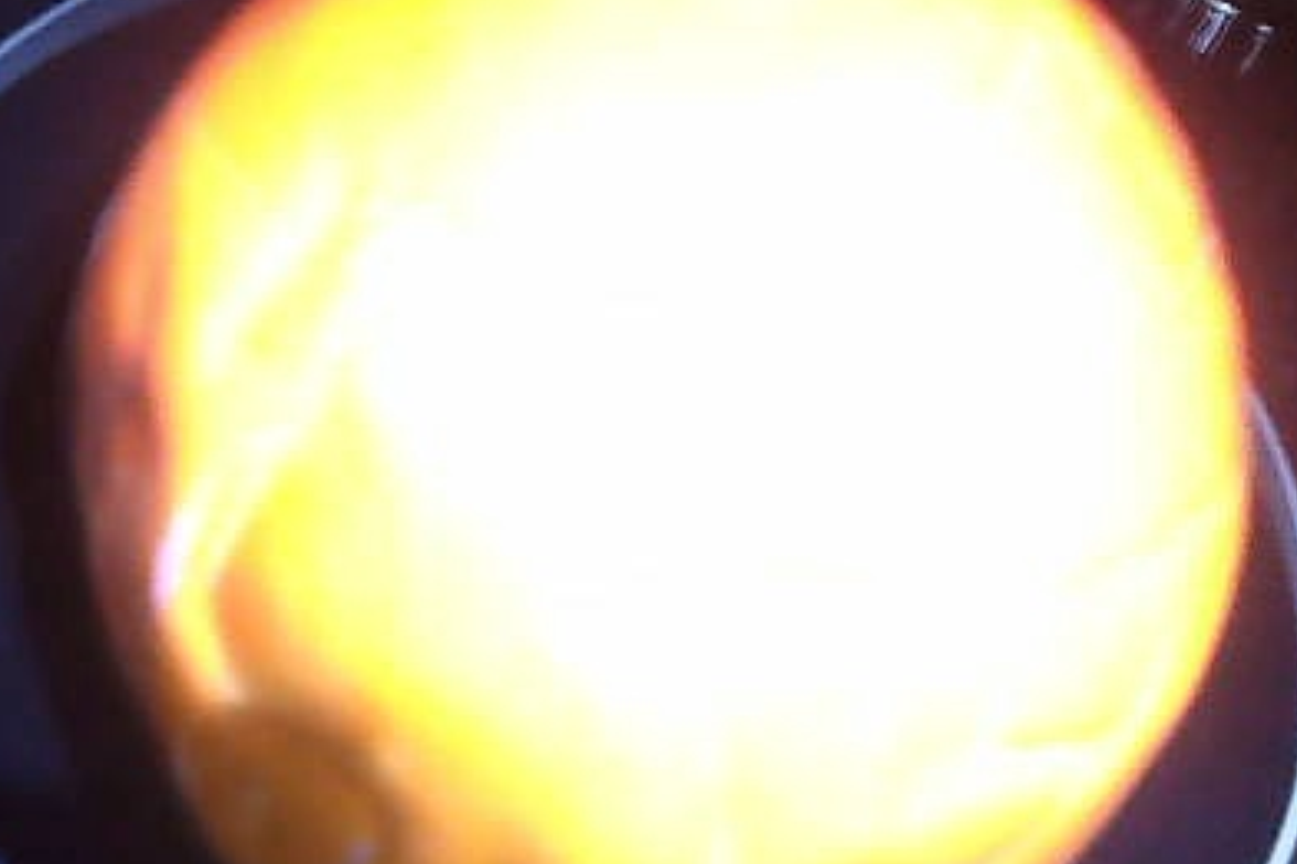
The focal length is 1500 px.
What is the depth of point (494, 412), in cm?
7.3
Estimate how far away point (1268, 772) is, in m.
0.15
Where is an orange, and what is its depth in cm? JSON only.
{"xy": [660, 349], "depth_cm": 7.3}
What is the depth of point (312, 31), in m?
0.08
